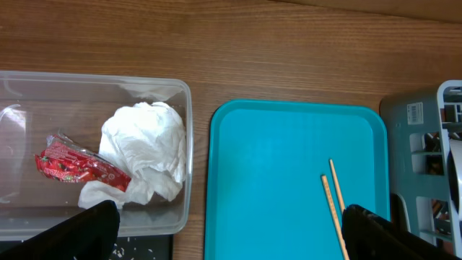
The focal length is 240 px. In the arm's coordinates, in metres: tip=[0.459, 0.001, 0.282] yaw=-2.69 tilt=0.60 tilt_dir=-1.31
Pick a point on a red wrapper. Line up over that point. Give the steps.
Red wrapper: pixel (68, 163)
Spot straight below the gripper: (208, 176)
Gap right in the picture ≈ -0.195 m
Gap up in the picture ≈ 0.017 m
Picture right, in the arm's axes = (cos(yaw), sin(yaw)) = (cos(-2.69), sin(-2.69)) = (-0.900, -0.436)
Picture up, in the arm's axes = (-sin(yaw), cos(yaw)) = (0.436, -0.900)
Move = gap right × picture right + gap up × picture up = -0.195 × (-0.900, -0.436) + 0.017 × (0.436, -0.900) = (0.183, 0.070) m
New position = tip + move = (0.459, 0.001) + (0.183, 0.070) = (0.642, 0.071) m
Length of the move = √(0.183² + 0.070²) = 0.196 m
Lined up before the move (within 0.02 m)? 0.196 ≥ 0.02, so no
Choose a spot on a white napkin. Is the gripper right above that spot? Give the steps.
White napkin: pixel (143, 138)
Spot straight below the gripper: (208, 176)
Gap right in the picture ≈ -0.098 m
Gap up in the picture ≈ 0.055 m
Picture right, in the arm's axes = (cos(yaw), sin(yaw)) = (cos(-2.69), sin(-2.69)) = (-0.900, -0.436)
Picture up, in the arm's axes = (-sin(yaw), cos(yaw)) = (0.436, -0.900)
Move = gap right × picture right + gap up × picture up = -0.098 × (-0.900, -0.436) + 0.055 × (0.436, -0.900) = (0.112, -0.007) m
New position = tip + move = (0.459, 0.001) + (0.112, -0.007) = (0.571, -0.006) m
Length of the move = √(0.112² + (-0.007)²) = 0.112 m
Lined up (within 0.02 m)? 0.112 ≥ 0.02, so no
